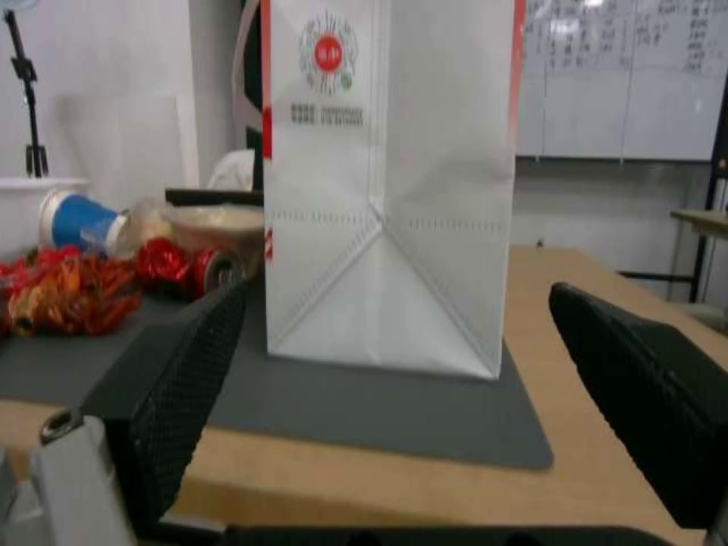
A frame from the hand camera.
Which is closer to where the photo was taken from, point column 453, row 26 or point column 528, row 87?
Point column 453, row 26

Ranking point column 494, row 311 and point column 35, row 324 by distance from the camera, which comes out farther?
Point column 35, row 324

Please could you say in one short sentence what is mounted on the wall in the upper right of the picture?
It is a whiteboard with writing on it.

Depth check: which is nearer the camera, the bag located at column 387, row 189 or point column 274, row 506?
Point column 274, row 506

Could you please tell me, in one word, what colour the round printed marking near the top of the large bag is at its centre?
Red

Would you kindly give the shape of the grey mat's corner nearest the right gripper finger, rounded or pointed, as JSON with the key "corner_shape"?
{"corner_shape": "rounded"}

